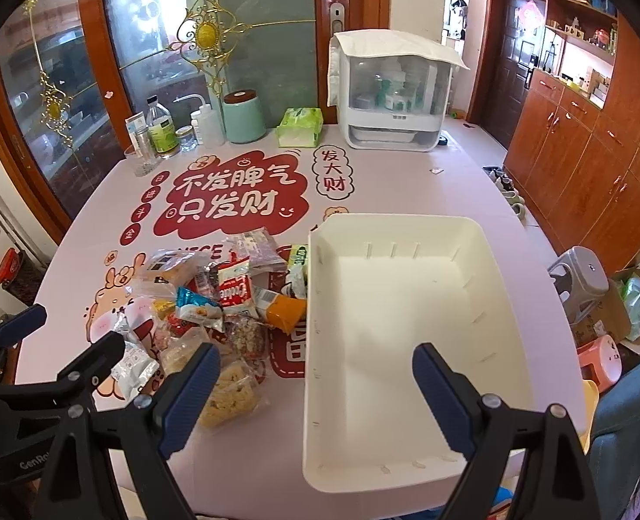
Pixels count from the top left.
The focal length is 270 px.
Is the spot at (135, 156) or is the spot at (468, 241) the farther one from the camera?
spot at (135, 156)
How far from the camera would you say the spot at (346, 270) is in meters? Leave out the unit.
0.392
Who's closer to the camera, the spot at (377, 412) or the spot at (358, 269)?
spot at (377, 412)
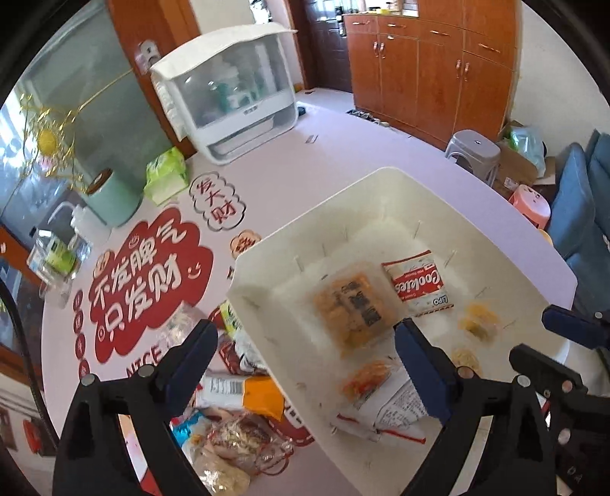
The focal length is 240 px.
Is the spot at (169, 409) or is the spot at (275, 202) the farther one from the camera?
spot at (275, 202)
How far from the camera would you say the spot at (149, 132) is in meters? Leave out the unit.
0.467
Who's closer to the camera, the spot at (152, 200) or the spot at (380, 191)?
spot at (380, 191)
